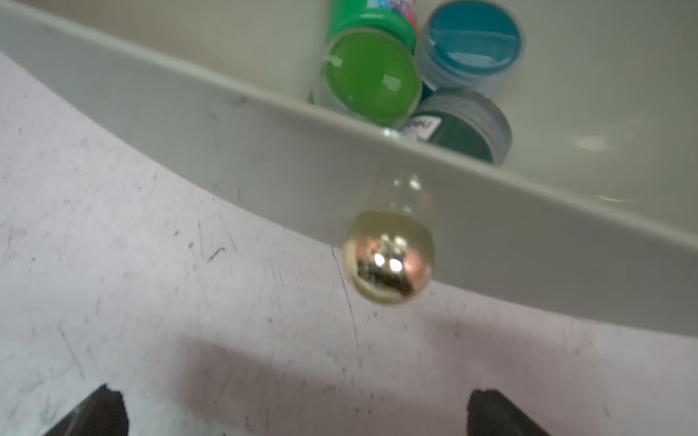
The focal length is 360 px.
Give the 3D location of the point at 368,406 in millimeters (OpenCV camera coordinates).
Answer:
(6, 63, 131)

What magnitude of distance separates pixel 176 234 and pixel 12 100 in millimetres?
98

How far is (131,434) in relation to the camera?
11.3cm

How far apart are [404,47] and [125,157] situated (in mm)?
120

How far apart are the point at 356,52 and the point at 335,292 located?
8.2 centimetres

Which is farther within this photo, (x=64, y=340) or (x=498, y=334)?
(x=498, y=334)

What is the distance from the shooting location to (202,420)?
0.119m

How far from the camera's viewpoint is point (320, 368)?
13.2 cm

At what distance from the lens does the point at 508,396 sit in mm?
143

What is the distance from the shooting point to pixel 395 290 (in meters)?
0.090

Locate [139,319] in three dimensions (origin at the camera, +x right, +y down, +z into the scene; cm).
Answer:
(-7.8, 3.5, 12.4)

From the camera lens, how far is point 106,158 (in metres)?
0.140

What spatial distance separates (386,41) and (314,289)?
0.087 meters

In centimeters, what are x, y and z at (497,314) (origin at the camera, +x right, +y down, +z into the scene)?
(5.8, 3.6, 15.2)

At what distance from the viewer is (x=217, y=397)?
122mm

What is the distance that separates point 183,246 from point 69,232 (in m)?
0.045

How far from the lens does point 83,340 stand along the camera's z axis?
0.386ft

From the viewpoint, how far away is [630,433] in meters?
0.147

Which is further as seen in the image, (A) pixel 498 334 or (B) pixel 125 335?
(A) pixel 498 334

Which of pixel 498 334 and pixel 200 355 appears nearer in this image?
pixel 200 355

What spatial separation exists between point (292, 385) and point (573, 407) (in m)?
0.105
